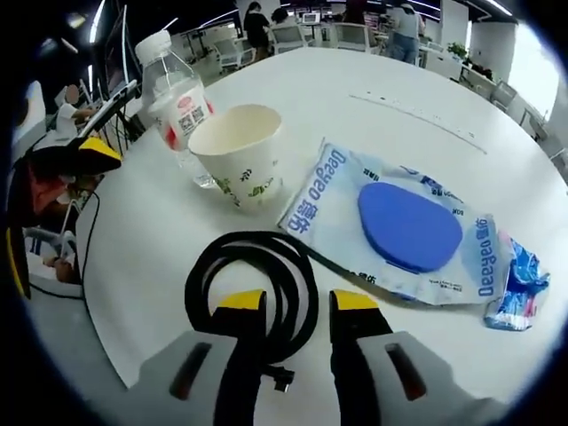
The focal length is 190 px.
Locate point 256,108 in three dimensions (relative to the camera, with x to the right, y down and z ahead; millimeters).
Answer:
(-32, -80, 136)

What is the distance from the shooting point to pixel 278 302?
0.411 ft

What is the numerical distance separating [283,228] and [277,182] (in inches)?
1.55

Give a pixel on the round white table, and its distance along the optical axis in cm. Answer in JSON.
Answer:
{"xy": [435, 102], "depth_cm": 29.3}

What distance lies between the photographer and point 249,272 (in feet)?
0.47

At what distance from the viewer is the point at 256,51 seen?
7.165 feet

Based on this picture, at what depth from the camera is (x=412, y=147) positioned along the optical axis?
0.21 meters

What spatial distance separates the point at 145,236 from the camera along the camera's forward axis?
174 mm

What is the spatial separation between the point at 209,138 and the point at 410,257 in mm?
191

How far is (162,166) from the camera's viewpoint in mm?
247

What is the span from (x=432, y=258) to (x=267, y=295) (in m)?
0.14

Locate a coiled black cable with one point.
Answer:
(257, 288)

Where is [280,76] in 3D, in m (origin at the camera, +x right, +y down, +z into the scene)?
(-0.036, -0.343, 0.407)

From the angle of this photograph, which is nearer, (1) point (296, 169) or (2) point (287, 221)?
(2) point (287, 221)

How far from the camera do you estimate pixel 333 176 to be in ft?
0.56

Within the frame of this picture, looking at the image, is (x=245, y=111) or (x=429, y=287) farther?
(x=245, y=111)

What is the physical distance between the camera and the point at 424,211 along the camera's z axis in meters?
0.14

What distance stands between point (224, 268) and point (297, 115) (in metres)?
0.24

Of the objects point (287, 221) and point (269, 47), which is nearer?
point (287, 221)
